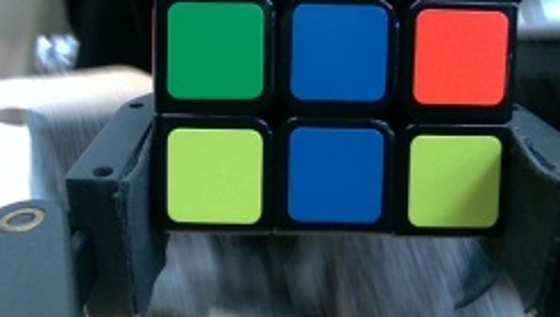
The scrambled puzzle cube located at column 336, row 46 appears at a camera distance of 8.1cm.
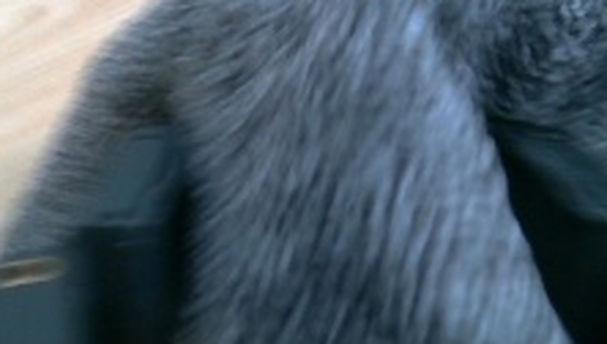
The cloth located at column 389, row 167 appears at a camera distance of 8.1cm.
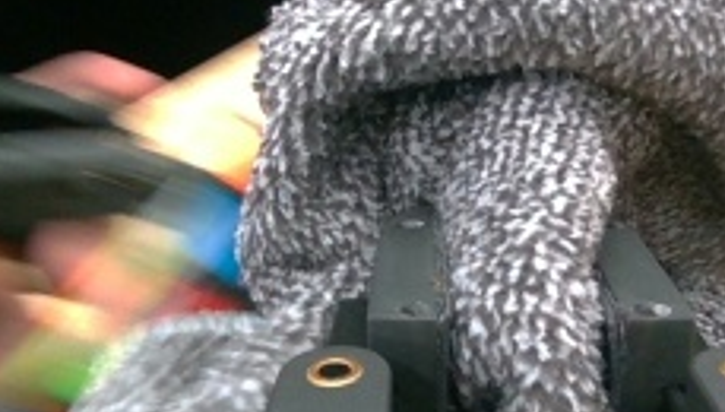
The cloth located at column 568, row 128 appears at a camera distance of 8.3cm.
